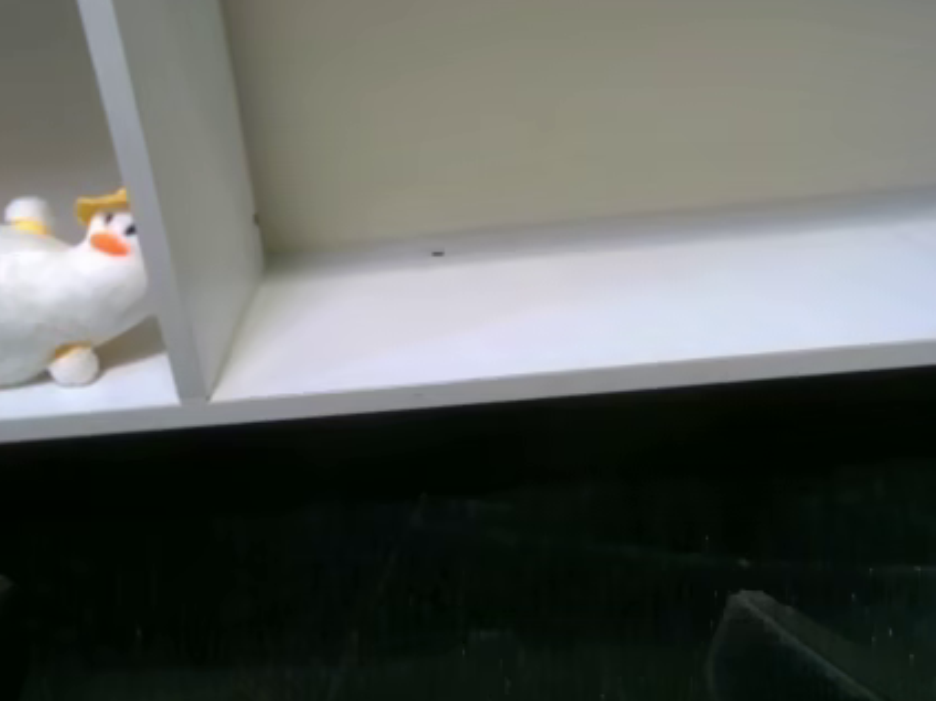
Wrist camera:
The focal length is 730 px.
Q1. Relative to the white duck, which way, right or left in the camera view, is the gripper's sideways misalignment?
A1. Right.

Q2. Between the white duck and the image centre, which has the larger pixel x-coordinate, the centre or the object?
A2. The centre.

